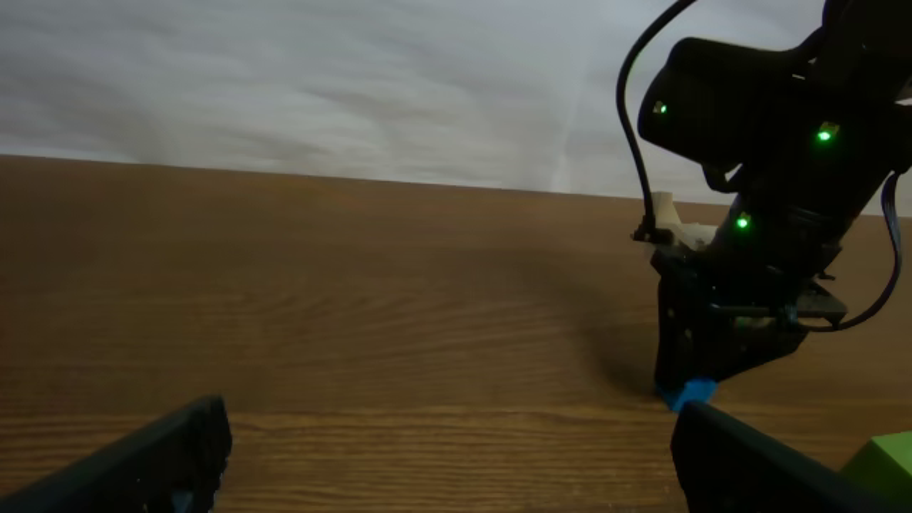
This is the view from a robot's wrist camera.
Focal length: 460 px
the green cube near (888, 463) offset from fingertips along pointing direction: 91 mm
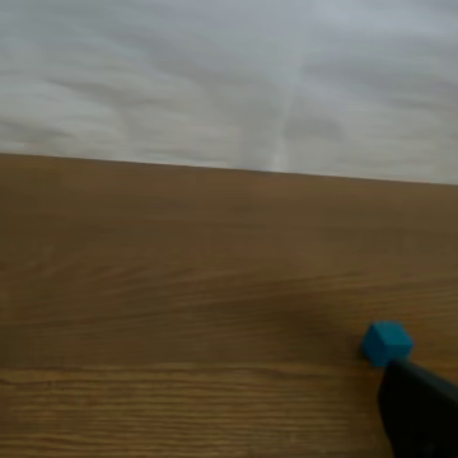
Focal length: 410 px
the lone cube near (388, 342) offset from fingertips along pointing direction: 198 mm
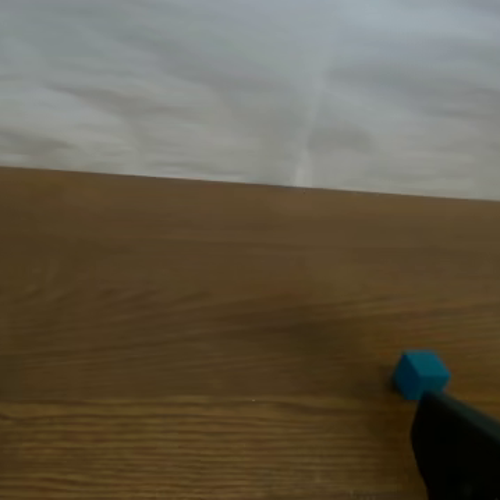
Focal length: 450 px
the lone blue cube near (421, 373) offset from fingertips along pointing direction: 199 mm
